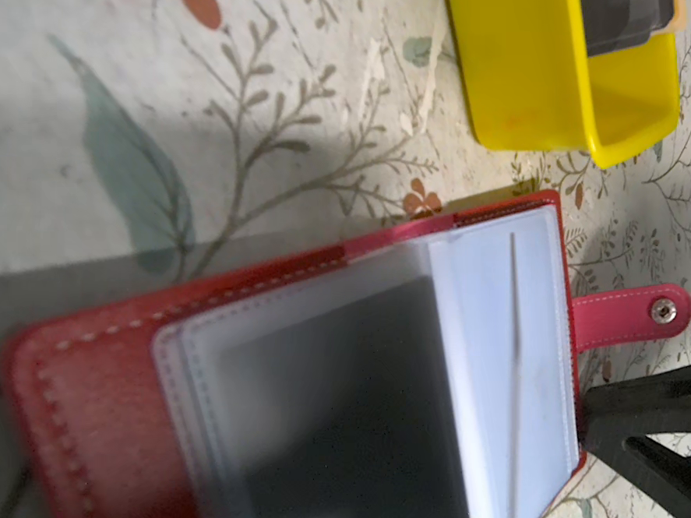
what depth is the spot at column 208, row 495 at
Measure in cm. Answer: 8.8
Please determine how far apart the dark card at column 340, row 439 and the spot at column 135, row 0 are. Measure in cm. Answer: 7.5
Give the depth of the spot at column 225, row 195 relative to the camera. Measure in cm. Answer: 10.7
Where along the depth axis is the dark card at column 340, row 439, counting from the camera (cm)? Answer: 10.4
